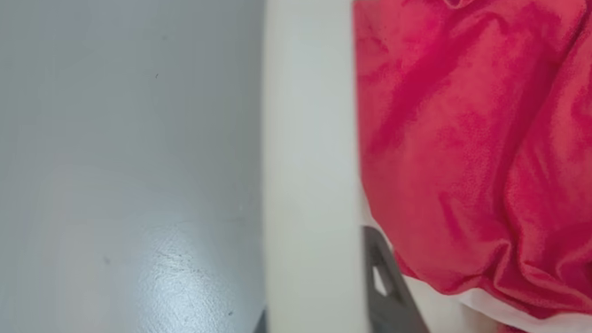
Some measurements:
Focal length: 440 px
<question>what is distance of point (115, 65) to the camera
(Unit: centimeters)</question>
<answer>34.8</answer>
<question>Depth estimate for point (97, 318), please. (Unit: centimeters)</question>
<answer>31.2</answer>
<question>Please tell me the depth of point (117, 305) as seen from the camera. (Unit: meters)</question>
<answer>0.308</answer>
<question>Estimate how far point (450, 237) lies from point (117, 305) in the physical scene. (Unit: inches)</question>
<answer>9.4</answer>
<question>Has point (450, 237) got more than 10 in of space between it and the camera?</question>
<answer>No.</answer>
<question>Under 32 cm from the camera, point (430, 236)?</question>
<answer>Yes.</answer>
